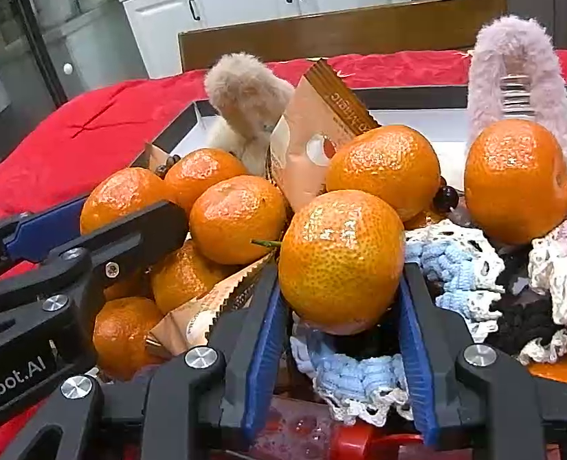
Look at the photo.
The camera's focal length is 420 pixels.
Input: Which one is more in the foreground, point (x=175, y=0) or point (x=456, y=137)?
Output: point (x=456, y=137)
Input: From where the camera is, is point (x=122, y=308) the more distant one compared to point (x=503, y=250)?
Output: yes
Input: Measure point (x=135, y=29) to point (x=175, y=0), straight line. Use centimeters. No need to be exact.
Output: 30 centimetres
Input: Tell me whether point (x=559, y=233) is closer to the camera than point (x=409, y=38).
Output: yes
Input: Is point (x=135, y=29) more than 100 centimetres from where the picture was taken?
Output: yes
